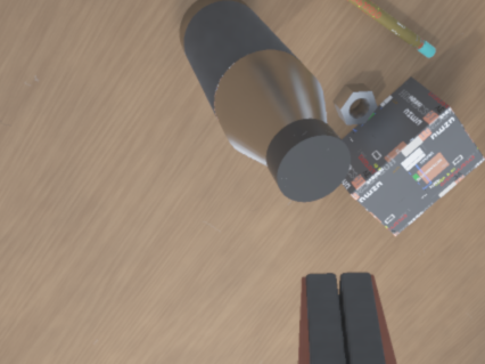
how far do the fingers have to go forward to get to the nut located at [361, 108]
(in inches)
9.1 inches

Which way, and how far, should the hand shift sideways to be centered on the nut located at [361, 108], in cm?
4.6 centimetres to the right

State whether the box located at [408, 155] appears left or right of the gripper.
Right

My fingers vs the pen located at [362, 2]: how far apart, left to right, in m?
0.040 metres to the right

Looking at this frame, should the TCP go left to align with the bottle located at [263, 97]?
Yes

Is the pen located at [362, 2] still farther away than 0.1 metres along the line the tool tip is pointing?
Yes

